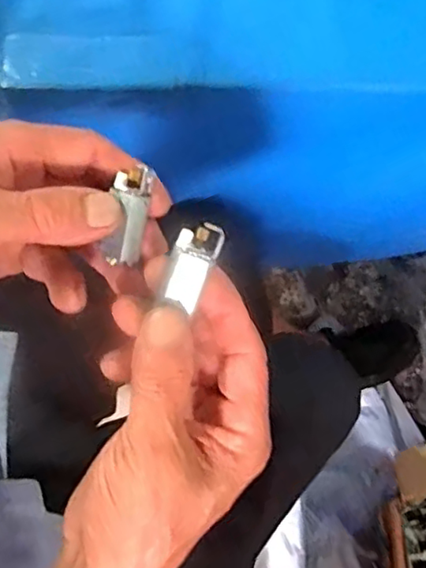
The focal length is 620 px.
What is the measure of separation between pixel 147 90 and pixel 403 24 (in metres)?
0.19

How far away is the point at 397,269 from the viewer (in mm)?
1019

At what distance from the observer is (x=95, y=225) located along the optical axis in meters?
0.29

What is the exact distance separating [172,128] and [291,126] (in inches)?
3.58

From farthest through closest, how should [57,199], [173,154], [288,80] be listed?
[173,154] > [288,80] > [57,199]

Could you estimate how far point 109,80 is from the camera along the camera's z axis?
0.42 meters

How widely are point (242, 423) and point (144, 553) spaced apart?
0.07 m

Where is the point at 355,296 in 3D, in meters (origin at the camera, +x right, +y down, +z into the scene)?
(0.245, 0.020, 1.037)

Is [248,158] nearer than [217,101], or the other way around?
[217,101]

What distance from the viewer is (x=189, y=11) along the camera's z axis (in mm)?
441

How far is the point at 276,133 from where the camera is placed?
0.48 meters

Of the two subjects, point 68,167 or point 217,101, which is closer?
point 68,167

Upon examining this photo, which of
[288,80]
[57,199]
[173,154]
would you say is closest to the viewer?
[57,199]

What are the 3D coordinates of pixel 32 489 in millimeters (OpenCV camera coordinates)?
(-112, 128, 403)

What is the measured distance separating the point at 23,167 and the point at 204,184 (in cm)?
27.3

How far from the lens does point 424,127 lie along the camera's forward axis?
47.9cm

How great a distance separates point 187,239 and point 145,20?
0.23 metres

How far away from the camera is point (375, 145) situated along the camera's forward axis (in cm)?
50.2

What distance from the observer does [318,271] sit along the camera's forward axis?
1047 mm

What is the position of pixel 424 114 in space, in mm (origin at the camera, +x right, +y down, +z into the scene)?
(164, -131, 462)

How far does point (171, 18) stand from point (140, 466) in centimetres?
32.0

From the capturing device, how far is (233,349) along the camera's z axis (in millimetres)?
292

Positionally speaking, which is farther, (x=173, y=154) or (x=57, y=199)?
(x=173, y=154)
